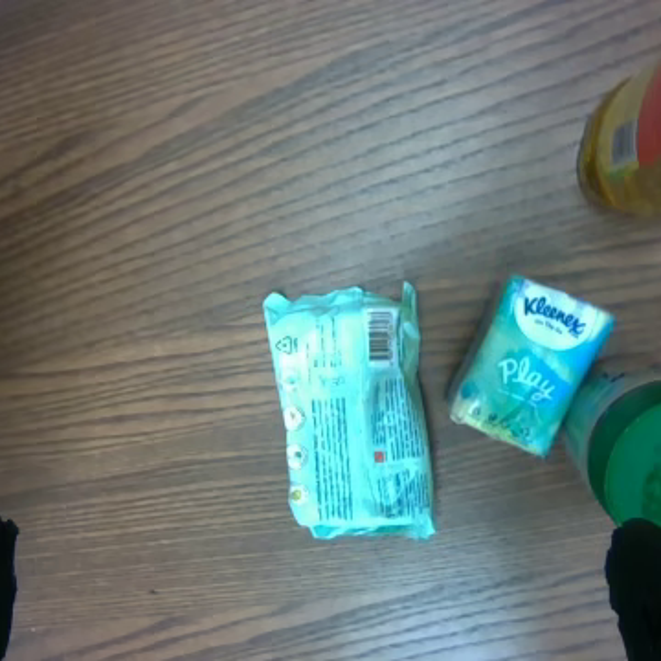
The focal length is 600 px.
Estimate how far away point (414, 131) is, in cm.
29.5
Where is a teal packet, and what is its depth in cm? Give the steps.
Pixel: (344, 333)
Endpoints: (339, 292), (359, 536)
Size in the image = √((359 − 339)² + (536 − 292)²) = 245 px
Physical size ≈ 12.2 cm
Distance = focal length × physical size ÷ size in the image = 600 × 12.2 ÷ 245 = 29.9 cm
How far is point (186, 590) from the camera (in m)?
0.348
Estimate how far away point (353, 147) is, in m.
0.301
